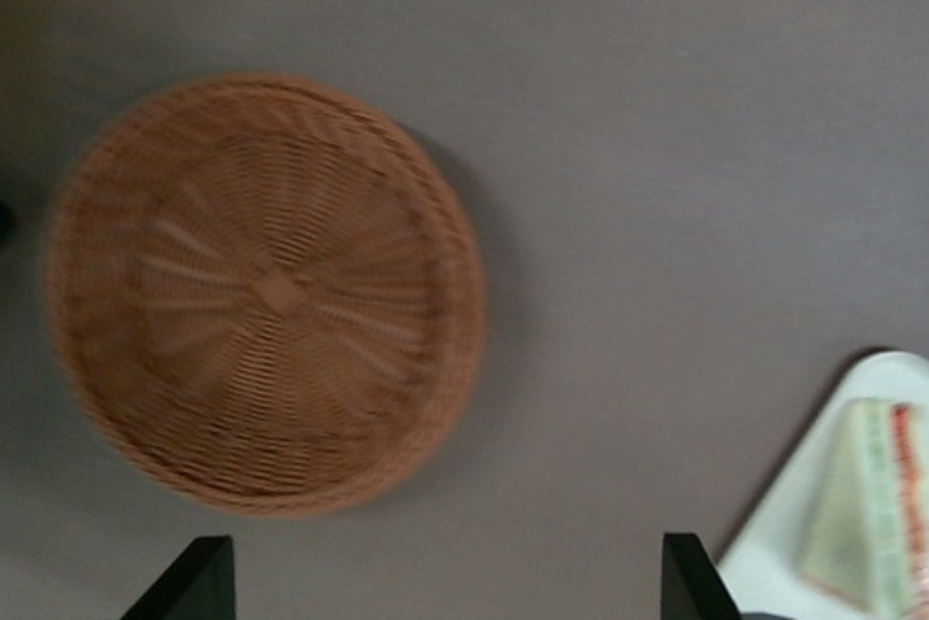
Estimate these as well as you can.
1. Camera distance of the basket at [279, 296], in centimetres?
51.9
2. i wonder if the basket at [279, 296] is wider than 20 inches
nope
